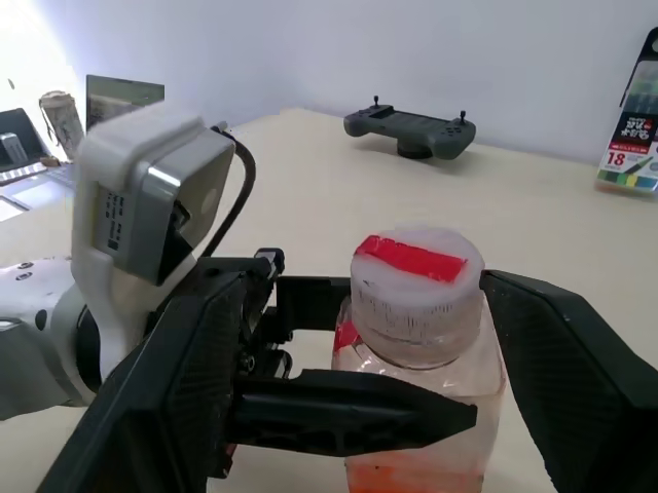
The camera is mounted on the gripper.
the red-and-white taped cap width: 1.3 inches
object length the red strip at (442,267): 1.1 inches
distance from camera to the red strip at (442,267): 4.1 inches
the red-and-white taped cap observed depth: 3.9 inches
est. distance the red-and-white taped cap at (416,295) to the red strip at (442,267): 0.4 inches
